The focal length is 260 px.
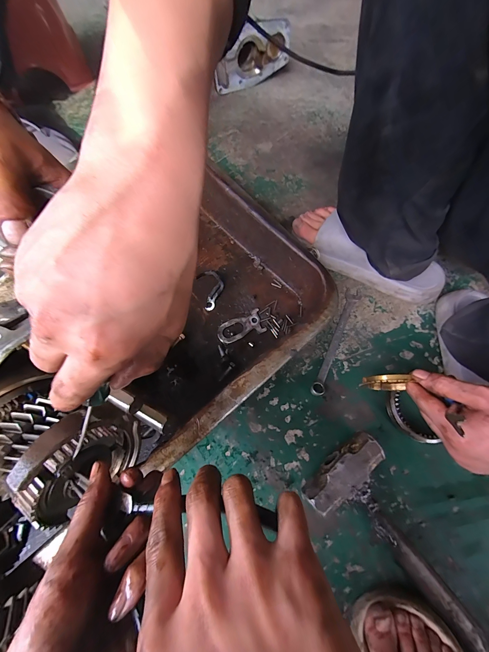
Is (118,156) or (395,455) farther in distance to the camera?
(395,455)

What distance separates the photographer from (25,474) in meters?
0.17

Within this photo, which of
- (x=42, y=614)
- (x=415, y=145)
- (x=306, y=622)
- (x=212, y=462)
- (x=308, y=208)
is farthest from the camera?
(x=308, y=208)

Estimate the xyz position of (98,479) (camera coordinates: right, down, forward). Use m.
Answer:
(-0.100, 0.105, 0.181)

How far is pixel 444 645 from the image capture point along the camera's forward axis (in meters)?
0.27

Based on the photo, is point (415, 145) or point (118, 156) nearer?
point (118, 156)

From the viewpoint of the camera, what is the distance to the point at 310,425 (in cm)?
38.0

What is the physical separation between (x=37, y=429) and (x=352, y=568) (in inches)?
14.96

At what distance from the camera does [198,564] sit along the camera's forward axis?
0.12 m

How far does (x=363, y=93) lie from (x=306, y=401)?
1.146ft

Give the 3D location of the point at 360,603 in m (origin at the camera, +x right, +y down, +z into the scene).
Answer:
(0.130, 0.311, 0.296)

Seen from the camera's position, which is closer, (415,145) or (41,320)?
(41,320)

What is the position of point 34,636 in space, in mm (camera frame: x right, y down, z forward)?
(-98, 145, 123)

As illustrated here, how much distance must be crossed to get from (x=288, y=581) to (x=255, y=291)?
36.8 centimetres

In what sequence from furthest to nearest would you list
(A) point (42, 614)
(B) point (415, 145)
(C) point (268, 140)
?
(C) point (268, 140) → (B) point (415, 145) → (A) point (42, 614)

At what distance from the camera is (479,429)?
0.21 meters

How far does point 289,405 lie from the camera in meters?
0.39

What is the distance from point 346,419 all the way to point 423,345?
0.18 metres

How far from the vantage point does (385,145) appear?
0.26m

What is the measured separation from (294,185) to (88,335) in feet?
1.89

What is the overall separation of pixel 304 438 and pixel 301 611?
0.28m

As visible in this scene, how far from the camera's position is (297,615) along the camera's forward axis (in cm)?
10.0

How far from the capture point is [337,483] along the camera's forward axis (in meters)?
0.32
